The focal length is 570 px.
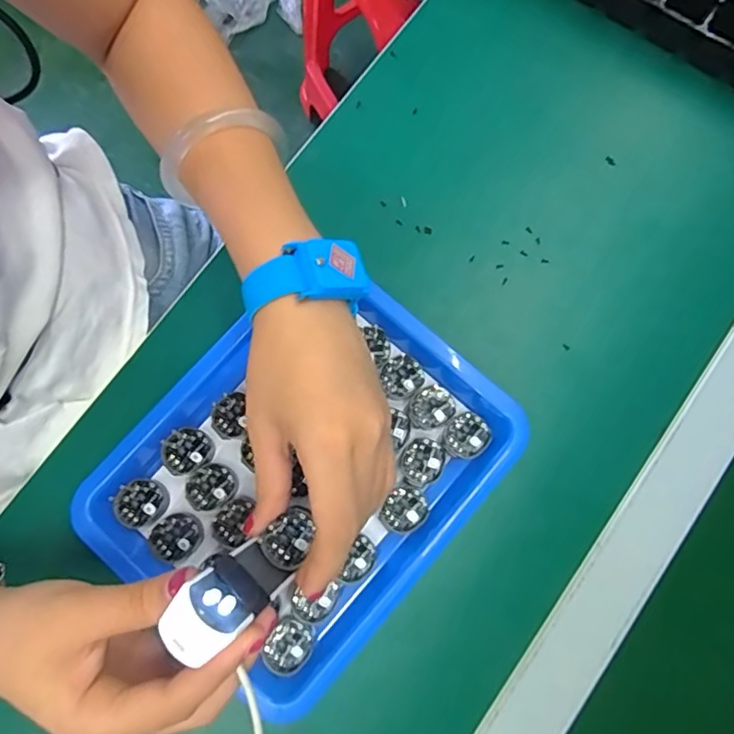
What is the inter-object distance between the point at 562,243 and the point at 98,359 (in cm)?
31.1

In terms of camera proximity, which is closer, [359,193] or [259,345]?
[259,345]

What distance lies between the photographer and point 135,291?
0.386 metres

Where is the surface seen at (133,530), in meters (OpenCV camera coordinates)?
(-0.136, 0.096, 0.331)

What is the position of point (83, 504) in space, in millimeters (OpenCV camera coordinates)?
(-157, 76, 312)

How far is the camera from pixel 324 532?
0.231m

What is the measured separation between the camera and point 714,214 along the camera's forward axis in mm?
371

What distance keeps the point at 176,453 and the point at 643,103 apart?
0.383 meters

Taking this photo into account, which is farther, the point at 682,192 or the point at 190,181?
the point at 682,192

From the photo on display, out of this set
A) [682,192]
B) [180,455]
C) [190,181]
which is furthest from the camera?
[682,192]

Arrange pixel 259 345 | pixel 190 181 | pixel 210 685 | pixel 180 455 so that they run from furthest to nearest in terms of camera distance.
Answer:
1. pixel 180 455
2. pixel 190 181
3. pixel 259 345
4. pixel 210 685

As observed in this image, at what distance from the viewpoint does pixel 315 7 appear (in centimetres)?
89.9

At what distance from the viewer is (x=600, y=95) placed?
15.21 inches

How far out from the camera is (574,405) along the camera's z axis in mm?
353

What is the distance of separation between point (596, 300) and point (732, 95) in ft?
0.591

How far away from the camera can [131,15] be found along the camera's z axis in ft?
0.892

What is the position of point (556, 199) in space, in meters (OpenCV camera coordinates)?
(0.126, -0.111, 0.376)

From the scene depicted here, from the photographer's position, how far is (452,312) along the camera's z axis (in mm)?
363

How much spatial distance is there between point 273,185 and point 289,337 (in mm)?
84

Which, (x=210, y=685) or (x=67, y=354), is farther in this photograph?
(x=67, y=354)

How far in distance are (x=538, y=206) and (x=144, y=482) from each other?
0.303 metres

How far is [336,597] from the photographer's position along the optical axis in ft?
1.049

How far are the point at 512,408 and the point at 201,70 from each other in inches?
9.55
